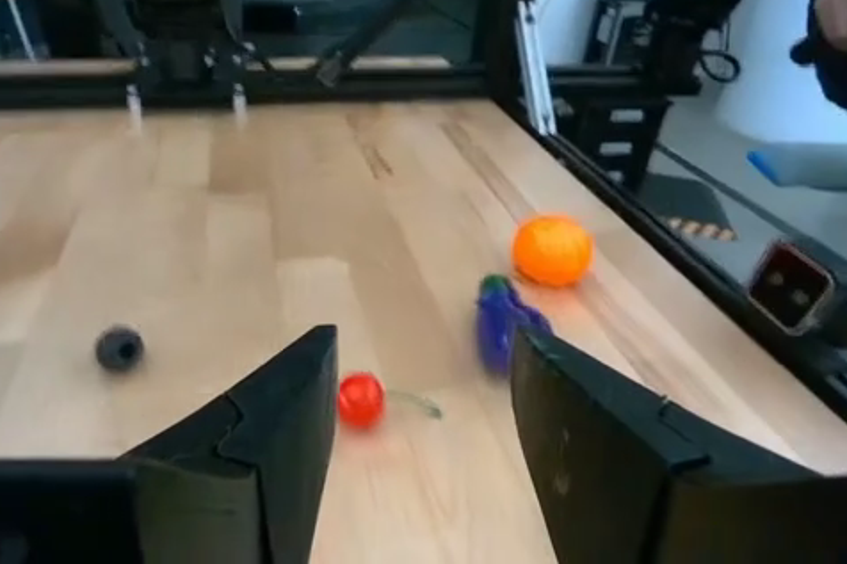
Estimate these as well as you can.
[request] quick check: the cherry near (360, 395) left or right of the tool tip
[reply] Left
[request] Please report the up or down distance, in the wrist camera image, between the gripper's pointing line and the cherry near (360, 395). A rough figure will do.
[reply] 10 cm down
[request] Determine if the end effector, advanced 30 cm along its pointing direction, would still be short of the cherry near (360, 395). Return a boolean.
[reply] False
